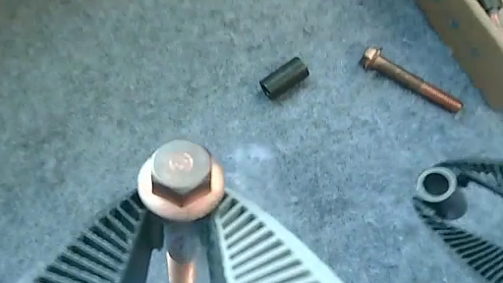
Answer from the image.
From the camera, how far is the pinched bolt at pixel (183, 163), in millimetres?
It's roughly 113 mm from the lens.

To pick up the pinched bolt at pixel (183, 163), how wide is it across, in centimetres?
Just about 1.5 cm.

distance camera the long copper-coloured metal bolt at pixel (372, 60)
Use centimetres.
Looks like 32.1 cm.

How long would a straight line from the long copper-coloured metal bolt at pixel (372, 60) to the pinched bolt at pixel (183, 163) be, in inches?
The distance is about 10.0 in.

